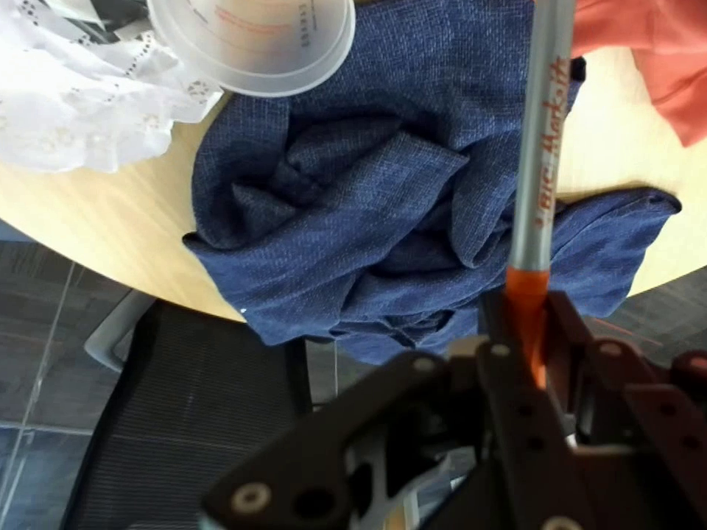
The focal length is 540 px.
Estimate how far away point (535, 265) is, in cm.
15.4
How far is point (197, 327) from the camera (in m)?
1.14
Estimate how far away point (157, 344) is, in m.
1.07
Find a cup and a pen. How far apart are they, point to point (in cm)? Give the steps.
Cup: at (258, 43), depth ≈ 29.6 cm
Pen: at (540, 155), depth ≈ 14.3 cm
Offset across the image ≈ 15.3 cm
Depth offset = 29.6 − 14.3 = 15.3 cm
Total distance = √(offset across the image² + depth offset²) = √(15.3² + 15.3²) = 21.6 cm
